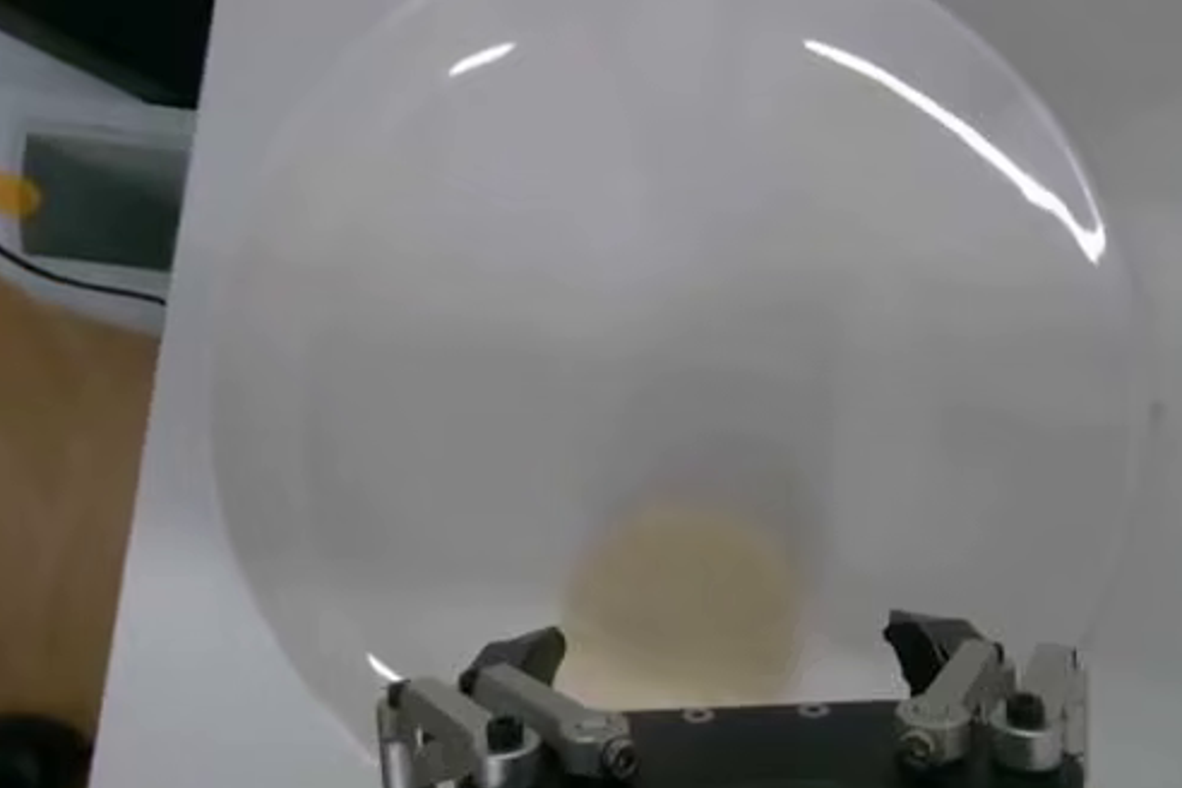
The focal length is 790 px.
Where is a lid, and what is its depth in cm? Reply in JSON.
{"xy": [683, 325], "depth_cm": 28.5}
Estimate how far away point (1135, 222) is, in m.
0.297
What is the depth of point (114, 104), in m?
0.761
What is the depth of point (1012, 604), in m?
0.279
